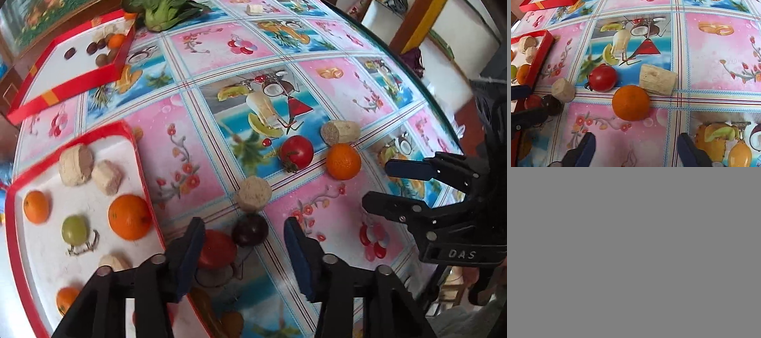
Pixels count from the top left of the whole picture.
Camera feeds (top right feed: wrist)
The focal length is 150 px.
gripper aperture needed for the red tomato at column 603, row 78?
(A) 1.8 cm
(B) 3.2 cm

B

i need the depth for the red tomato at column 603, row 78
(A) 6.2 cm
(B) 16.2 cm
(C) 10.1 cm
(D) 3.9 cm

B

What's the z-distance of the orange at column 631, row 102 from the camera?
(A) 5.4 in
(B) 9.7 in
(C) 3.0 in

A

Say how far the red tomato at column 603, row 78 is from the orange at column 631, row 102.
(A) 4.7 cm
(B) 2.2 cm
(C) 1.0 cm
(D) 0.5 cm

A

